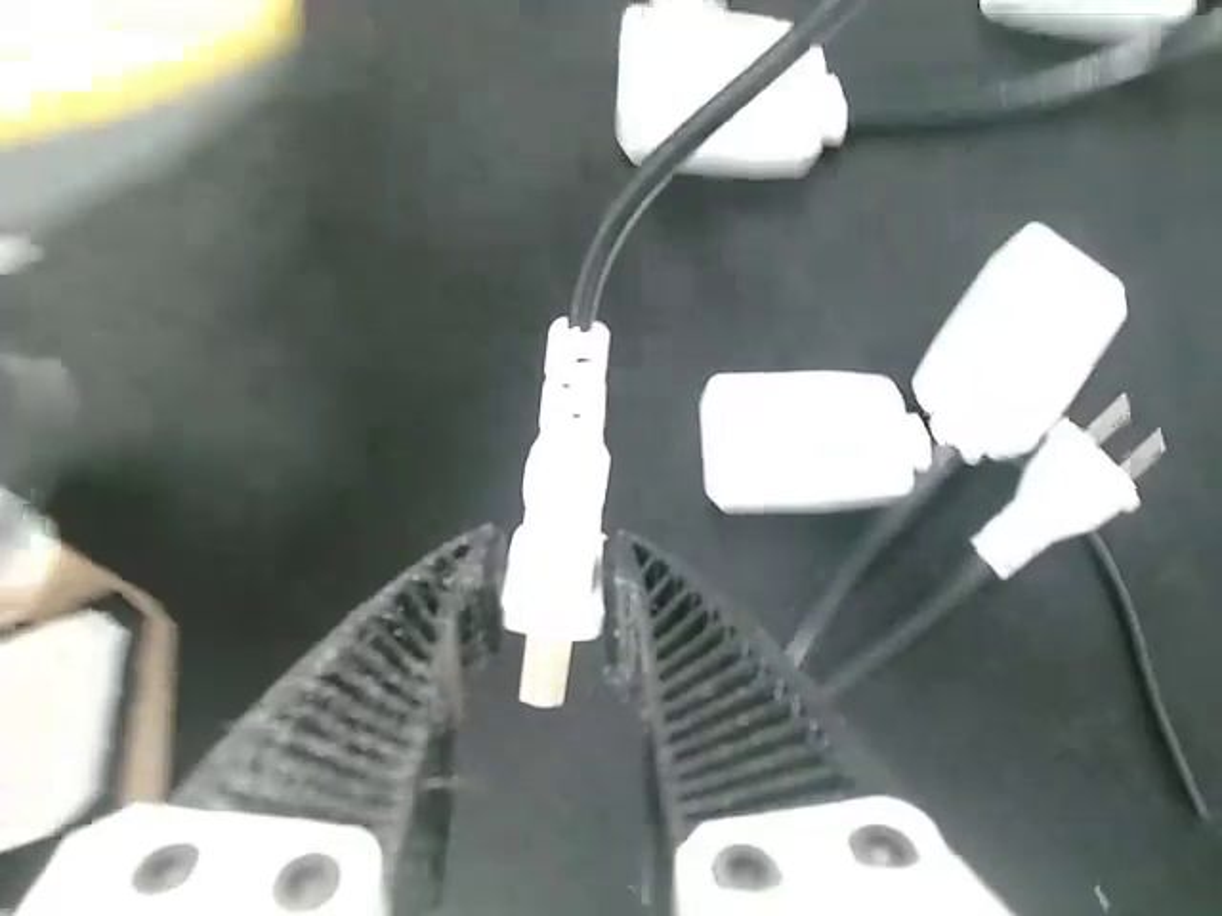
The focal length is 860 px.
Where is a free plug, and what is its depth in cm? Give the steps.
Pixel: (1070, 487)
Opposite edges: (1034, 458), (1101, 525)
Size in the image = sqrt((1101 - 1034)^2 + (525 - 458)^2) = 95 px
Physical size: about 2.5 cm
Distance = focal length * physical size / size in the image = 860 * 2.5 / 95 = 22.6 cm
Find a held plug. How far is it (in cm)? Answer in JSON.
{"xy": [556, 544], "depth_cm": 12.6}
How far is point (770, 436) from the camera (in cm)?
21.3
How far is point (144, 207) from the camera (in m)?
0.23
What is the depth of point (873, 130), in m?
0.23
